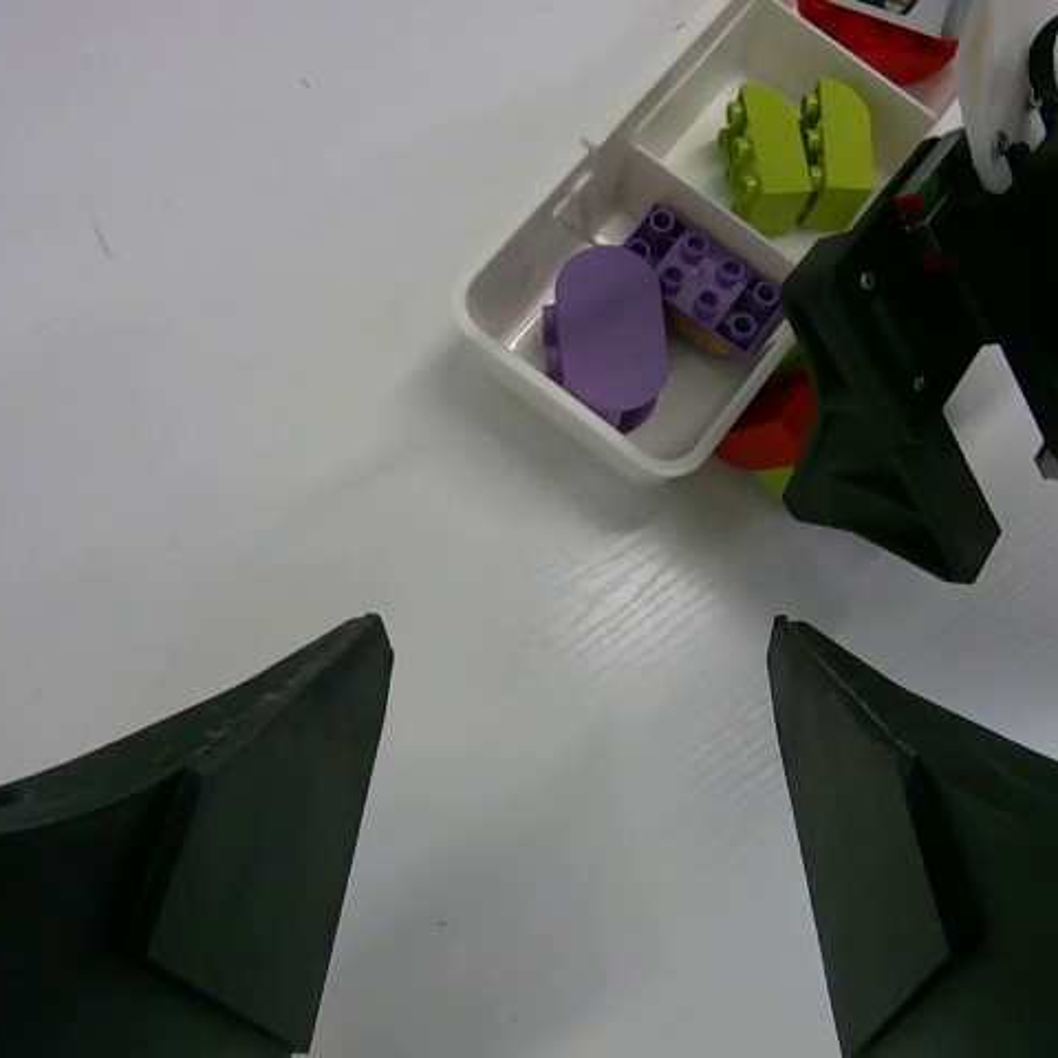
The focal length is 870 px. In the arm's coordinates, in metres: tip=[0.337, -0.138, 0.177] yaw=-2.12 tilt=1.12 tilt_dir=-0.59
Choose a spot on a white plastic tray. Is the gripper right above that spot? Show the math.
White plastic tray: pixel (761, 49)
Going straight down, the gripper lands at: (559, 697)
Error right in the picture ≈ 0.079 m
Error up in the picture ≈ 0.257 m
Picture right, in the arm's axes = (cos(yaw), sin(yaw)) = (cos(-2.12), sin(-2.12)) = (-0.522, -0.853)
Picture up, in the arm's axes = (-sin(yaw), cos(yaw)) = (0.853, -0.522)
Move = error right × picture right + error up × picture up = 0.079 × (-0.522, -0.853) + 0.257 × (0.853, -0.522) = (0.178, -0.202) m
New position = tip + move = (0.337, -0.138) + (0.178, -0.202) = (0.515, -0.340) m
Length of the move = √(0.178² + (-0.202)²) = 0.269 m
Lined up (within 0.02 m)? 0.269 ≥ 0.02, so no
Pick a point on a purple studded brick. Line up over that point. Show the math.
Purple studded brick: pixel (602, 329)
Going straight down, the gripper lands at: (559, 697)
Error right in the picture ≈ 0.013 m
Error up in the picture ≈ 0.125 m
Picture right, in the arm's axes = (cos(yaw), sin(yaw)) = (cos(-2.12), sin(-2.12)) = (-0.522, -0.853)
Picture up, in the arm's axes = (-sin(yaw), cos(yaw)) = (0.853, -0.522)
Move = error right × picture right + error up × picture up = 0.013 × (-0.522, -0.853) + 0.125 × (0.853, -0.522) = (0.100, -0.076) m
New position = tip + move = (0.337, -0.138) + (0.100, -0.076) = (0.437, -0.214) m
Length of the move = √(0.100² + (-0.076)²) = 0.126 m
Lined up before moving (within 0.02 m)? 0.126 ≥ 0.02, so no
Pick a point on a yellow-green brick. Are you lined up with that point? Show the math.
Yellow-green brick: pixel (834, 109)
Going straight down, the gripper lands at: (559, 697)
Error right in the picture ≈ 0.102 m
Error up in the picture ≈ 0.218 m
Picture right, in the arm's axes = (cos(yaw), sin(yaw)) = (cos(-2.12), sin(-2.12)) = (-0.522, -0.853)
Picture up, in the arm's axes = (-sin(yaw), cos(yaw)) = (0.853, -0.522)
Move = error right × picture right + error up × picture up = 0.102 × (-0.522, -0.853) + 0.218 × (0.853, -0.522) = (0.133, -0.201) m
New position = tip + move = (0.337, -0.138) + (0.133, -0.201) = (0.470, -0.339) m
Length of the move = √(0.133² + (-0.201)²) = 0.241 m
Lined up (within 0.02 m)? 0.241 ≥ 0.02, so no
